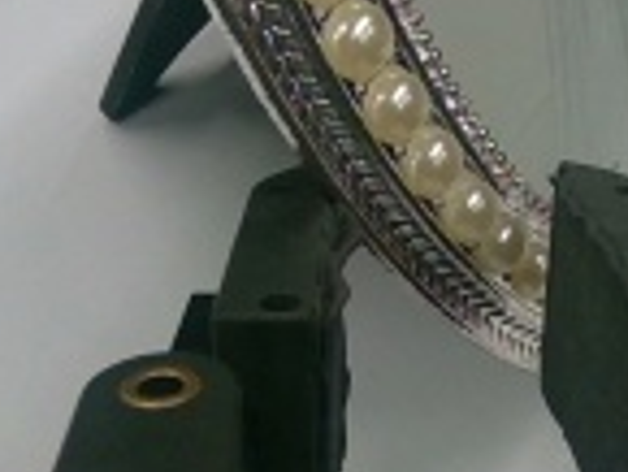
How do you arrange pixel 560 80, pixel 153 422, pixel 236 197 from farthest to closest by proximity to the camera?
pixel 236 197 > pixel 560 80 > pixel 153 422

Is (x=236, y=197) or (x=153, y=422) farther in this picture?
(x=236, y=197)

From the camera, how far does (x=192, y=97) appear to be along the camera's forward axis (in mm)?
206

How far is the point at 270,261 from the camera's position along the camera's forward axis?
89mm

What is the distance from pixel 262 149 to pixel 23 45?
0.218 ft

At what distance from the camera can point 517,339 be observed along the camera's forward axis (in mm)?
105

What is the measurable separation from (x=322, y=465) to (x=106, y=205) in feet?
0.39

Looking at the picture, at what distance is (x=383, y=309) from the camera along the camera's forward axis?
169 millimetres

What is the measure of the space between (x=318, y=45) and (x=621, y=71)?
2.15 inches

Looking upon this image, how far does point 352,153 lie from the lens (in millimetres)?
94

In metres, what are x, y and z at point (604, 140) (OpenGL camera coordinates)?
(0.039, 0.013, -0.124)

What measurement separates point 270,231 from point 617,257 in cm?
3.4

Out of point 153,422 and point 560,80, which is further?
point 560,80

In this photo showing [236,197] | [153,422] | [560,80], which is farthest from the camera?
[236,197]

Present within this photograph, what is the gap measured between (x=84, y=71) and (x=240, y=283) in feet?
0.47

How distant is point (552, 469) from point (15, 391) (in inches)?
3.65

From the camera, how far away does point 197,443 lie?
7.0 cm

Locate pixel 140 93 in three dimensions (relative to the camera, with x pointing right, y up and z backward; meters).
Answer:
(-0.035, 0.030, -0.202)

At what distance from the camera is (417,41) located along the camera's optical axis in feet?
0.31

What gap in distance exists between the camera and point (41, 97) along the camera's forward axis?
211 mm

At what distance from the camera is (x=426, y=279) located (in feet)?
0.33

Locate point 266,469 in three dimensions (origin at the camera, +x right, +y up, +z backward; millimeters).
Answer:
(-4, -21, -82)
